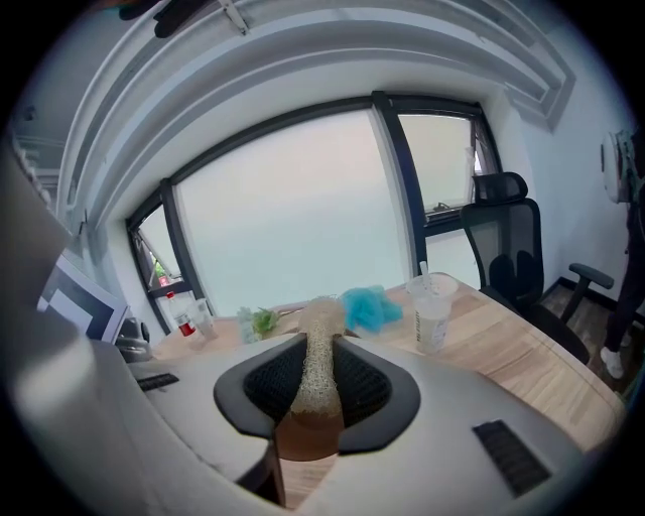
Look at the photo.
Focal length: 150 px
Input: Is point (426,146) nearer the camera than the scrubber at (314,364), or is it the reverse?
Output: scrubber at (314,364)
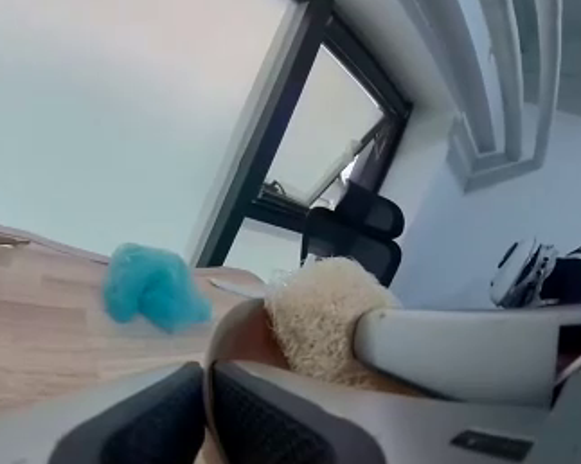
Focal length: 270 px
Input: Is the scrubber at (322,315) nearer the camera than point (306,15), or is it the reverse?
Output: scrubber at (322,315)
